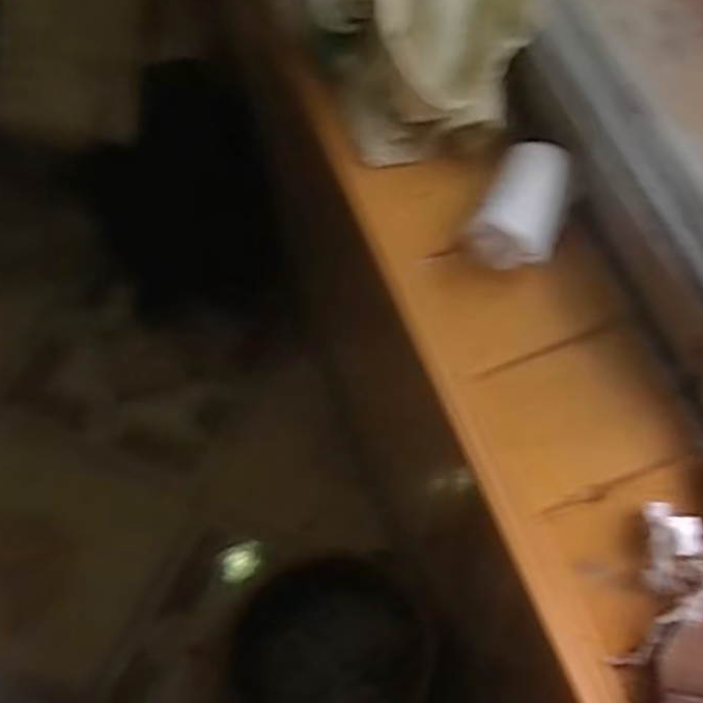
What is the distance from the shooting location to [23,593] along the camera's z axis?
1.388 metres

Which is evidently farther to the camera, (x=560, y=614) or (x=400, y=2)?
(x=400, y=2)

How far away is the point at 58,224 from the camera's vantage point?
162.2 centimetres

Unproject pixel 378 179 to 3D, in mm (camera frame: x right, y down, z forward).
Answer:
(22, -113, 567)

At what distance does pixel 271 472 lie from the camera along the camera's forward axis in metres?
1.437

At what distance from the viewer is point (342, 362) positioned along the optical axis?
1434mm

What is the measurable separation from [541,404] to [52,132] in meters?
0.875

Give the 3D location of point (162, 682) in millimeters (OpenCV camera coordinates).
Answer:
(-281, 512, 1303)

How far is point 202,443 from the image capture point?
4.783 ft

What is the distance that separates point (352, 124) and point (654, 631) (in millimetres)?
385

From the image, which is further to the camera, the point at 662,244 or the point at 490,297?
the point at 490,297

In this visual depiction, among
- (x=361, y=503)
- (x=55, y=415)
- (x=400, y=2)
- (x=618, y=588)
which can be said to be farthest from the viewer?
(x=55, y=415)

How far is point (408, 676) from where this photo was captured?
1021 millimetres

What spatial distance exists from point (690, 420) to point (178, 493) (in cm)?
111.2

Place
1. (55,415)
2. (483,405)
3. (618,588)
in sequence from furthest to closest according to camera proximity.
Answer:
1. (55,415)
2. (483,405)
3. (618,588)

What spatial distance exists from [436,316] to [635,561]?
0.621 ft

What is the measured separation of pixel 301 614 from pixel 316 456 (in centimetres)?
42.0

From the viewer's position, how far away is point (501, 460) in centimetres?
45.8

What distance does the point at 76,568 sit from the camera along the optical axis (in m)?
1.399

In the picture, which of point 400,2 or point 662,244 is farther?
point 400,2

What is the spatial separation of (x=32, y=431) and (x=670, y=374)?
1.306 metres

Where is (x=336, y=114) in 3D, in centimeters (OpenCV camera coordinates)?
(-0.6, -16.0, 59.0)

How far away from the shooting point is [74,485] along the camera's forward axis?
148.3 centimetres
